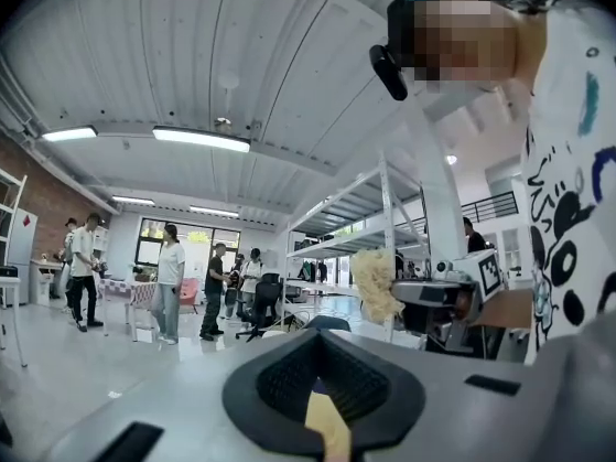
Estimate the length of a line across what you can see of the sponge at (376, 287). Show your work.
True size ≈ 9.2 cm
Edges: (369, 250), (384, 322)
Size in pixels = √((384 − 369)² + (322 − 250)²) = 74 px
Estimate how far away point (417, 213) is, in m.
6.930
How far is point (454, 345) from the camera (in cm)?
18.1
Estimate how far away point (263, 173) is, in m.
2.961
